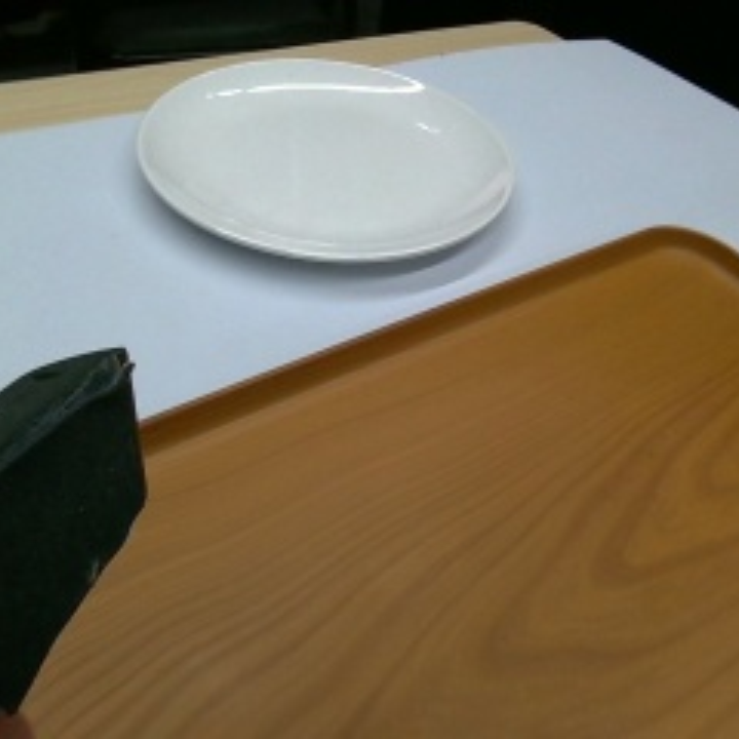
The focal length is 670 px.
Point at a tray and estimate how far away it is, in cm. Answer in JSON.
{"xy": [537, 509], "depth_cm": 23.8}
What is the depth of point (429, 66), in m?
0.487
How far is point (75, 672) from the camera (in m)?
0.180
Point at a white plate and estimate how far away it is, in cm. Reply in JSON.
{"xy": [327, 152], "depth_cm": 37.7}
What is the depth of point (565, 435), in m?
0.265
